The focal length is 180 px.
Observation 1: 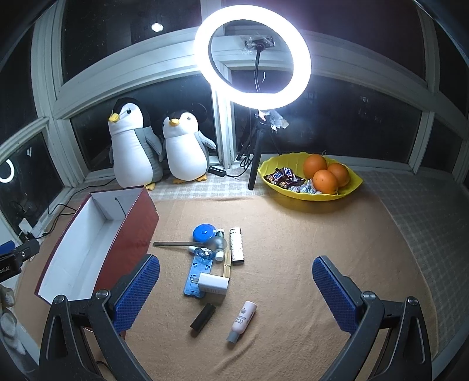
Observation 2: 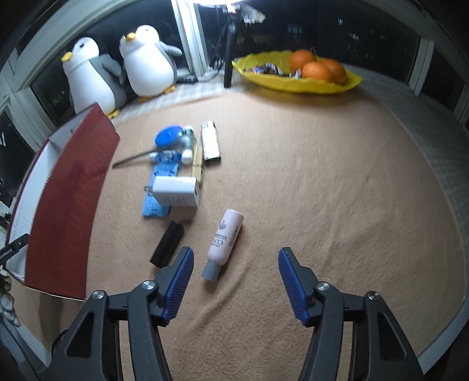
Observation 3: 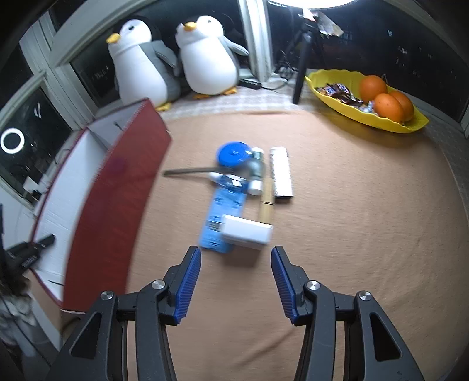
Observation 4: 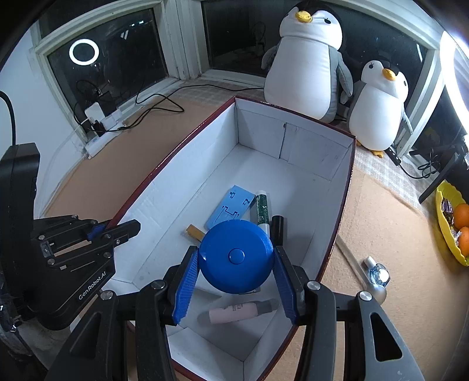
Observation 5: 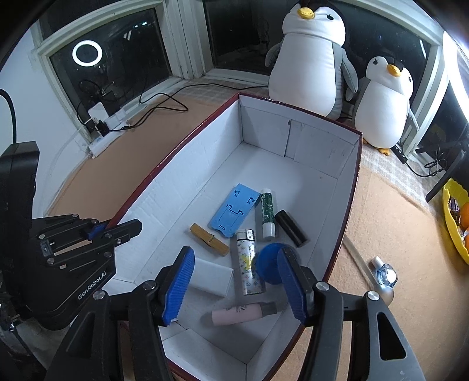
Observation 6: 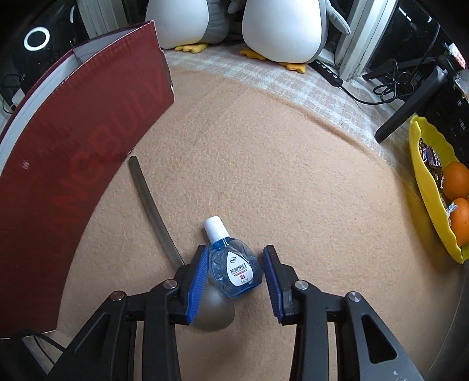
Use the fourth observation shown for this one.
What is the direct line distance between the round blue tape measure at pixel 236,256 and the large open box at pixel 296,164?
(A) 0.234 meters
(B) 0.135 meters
A
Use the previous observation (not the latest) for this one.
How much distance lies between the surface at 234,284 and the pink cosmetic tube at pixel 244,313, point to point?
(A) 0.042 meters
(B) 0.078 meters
A
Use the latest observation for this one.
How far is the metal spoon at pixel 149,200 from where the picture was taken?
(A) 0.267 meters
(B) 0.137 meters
B
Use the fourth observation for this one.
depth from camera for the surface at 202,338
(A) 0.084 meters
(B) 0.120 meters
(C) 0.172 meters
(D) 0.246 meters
C
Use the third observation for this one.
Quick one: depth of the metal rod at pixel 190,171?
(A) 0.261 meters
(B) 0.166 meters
A
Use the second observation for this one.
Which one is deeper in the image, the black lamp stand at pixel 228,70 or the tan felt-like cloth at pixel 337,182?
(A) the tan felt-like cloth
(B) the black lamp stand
B
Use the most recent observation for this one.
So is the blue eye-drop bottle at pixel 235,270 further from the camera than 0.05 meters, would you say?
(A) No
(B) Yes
B
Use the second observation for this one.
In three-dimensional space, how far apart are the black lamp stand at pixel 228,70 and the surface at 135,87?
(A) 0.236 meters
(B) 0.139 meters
A
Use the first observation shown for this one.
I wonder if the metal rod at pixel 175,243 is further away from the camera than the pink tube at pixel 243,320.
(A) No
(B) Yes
B
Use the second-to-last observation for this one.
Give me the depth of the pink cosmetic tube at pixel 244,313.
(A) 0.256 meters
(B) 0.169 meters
B
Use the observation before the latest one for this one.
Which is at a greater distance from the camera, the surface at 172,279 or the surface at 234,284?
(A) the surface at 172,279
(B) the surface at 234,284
B
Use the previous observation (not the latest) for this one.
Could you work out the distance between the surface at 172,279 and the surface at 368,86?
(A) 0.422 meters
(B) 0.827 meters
A
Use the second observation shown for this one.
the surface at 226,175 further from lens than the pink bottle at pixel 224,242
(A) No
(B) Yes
B
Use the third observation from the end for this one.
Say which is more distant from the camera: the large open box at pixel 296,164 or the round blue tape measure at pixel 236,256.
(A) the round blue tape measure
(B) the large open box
B
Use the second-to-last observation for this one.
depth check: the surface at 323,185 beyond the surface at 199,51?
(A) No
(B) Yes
A
